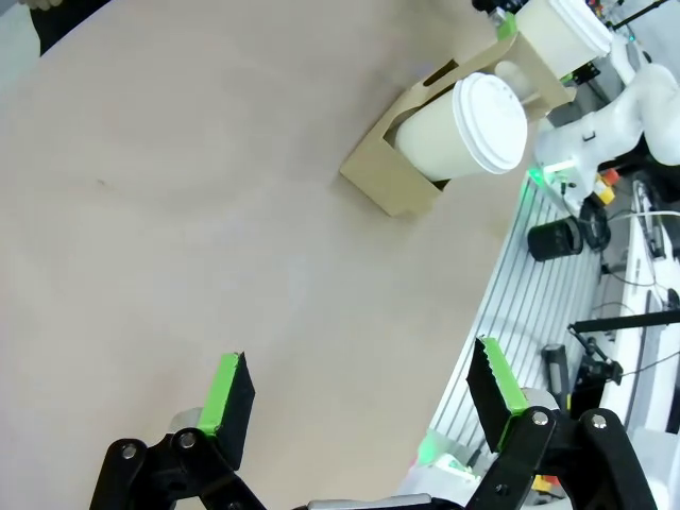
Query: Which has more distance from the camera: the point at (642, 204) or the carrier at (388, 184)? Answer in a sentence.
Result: Depth comparison of the carrier at (388, 184) and the point at (642, 204): the farther is the point at (642, 204).
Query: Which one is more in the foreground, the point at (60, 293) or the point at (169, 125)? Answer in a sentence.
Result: Of the point at (169, 125) and the point at (60, 293), the one nearer the lens is the point at (60, 293).
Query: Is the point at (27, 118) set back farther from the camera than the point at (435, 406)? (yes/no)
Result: no
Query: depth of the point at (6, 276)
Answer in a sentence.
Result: The point at (6, 276) appears at a camera distance of 25.7cm.
